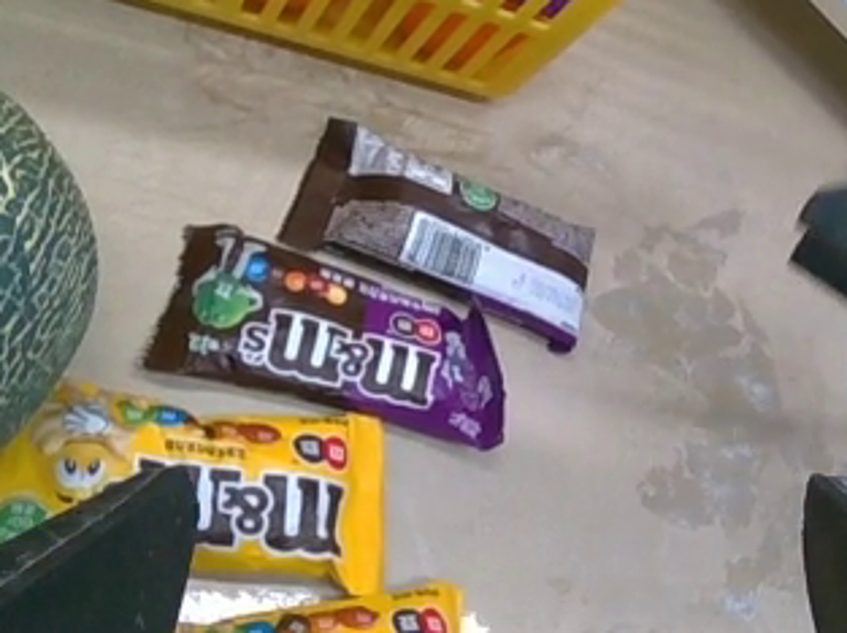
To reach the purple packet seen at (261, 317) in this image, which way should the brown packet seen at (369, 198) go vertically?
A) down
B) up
A) down
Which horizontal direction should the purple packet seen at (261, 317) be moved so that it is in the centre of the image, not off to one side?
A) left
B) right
B) right
